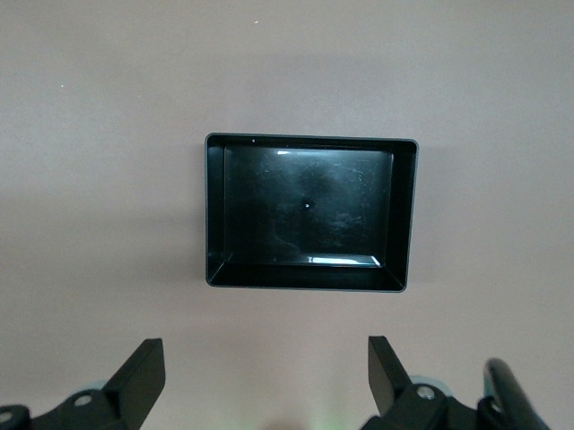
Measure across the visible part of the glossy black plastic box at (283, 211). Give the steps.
Actual span ≈ 32.8 cm
Opposite edges: (206, 209), (410, 215)
Span in pixels = √((410 − 206)² + (215 − 209)²) = 204 px
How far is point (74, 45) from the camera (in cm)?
59.9
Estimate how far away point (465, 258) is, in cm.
63.9
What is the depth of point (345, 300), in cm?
65.8
